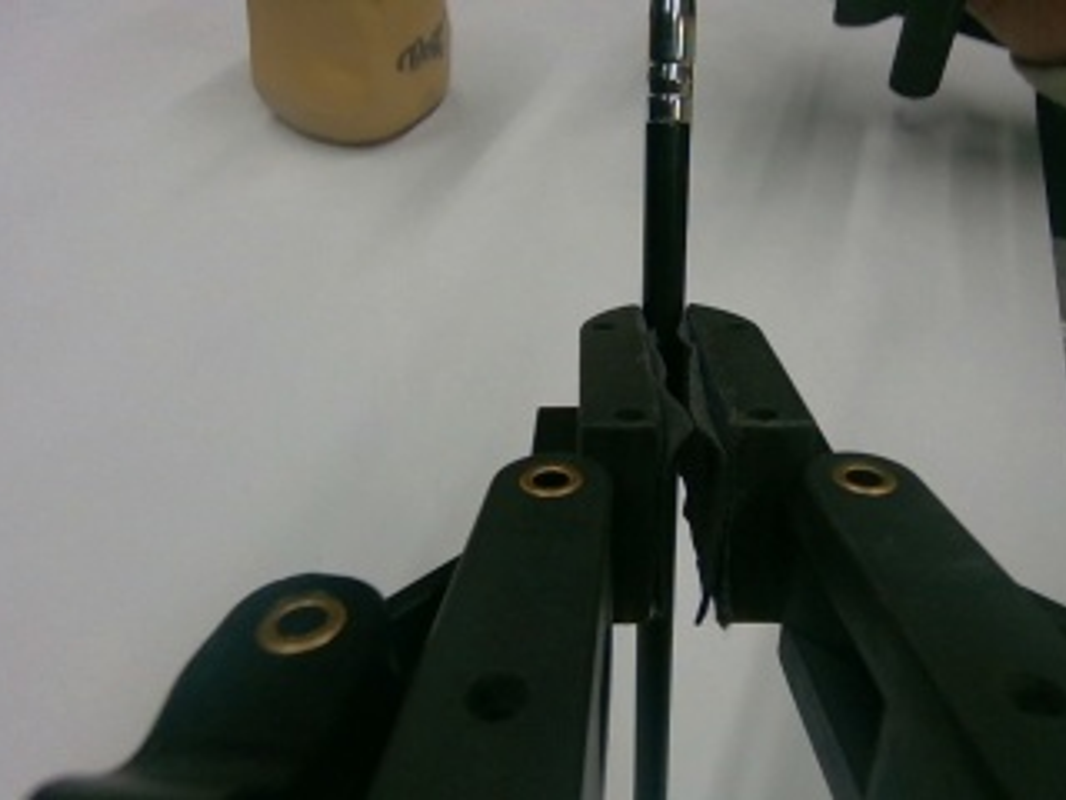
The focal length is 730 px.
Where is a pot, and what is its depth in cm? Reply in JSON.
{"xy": [351, 65], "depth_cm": 27.5}
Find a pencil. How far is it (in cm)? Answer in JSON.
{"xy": [664, 185], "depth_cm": 9.5}
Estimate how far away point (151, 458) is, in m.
0.199
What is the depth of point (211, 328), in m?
0.231
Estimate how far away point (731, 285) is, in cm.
27.5
